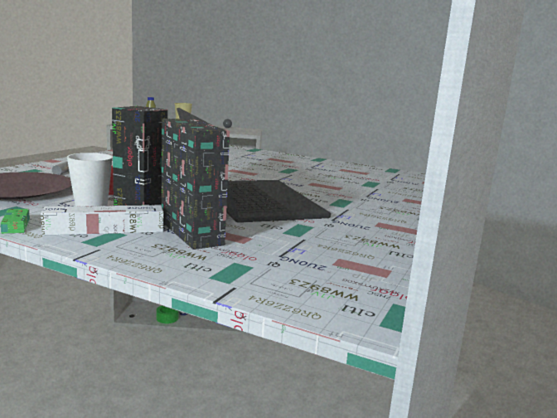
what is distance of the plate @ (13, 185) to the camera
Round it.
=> About 46 in.
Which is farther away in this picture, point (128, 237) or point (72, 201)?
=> point (72, 201)
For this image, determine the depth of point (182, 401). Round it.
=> Approximately 76 in.
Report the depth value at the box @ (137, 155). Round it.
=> Roughly 37 in.
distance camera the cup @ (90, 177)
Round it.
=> Looks like 39 in.
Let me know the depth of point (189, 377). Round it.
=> Approximately 82 in.
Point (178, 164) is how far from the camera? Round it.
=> 35 in from the camera.
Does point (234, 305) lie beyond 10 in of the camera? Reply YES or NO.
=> YES
